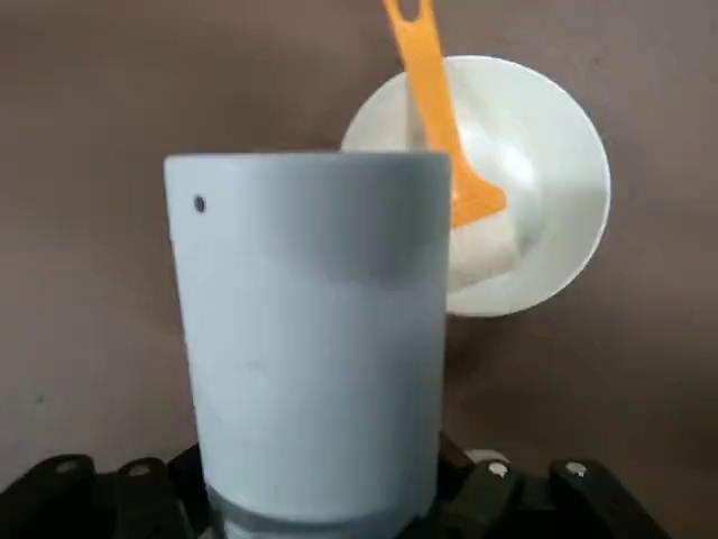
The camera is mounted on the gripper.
nearer item, point (215, 116) vs the pale cylindrical oil pot at (314, 326)	pale cylindrical oil pot at (314, 326)
farther object (point (264, 453) | point (149, 237))	point (149, 237)
nearest pick (point (565, 340), point (341, 203))	point (341, 203)
point (264, 453) / the pale cylindrical oil pot at (314, 326) distance (cm)	2.8
spatial distance point (104, 273) to point (215, 116) (cm)	10.6
straight-line distance point (158, 447) to point (341, 203) (cm)	20.7
lens-to-point (158, 447) distance (cm)	22.0
point (104, 273) depth value (cm)	23.3
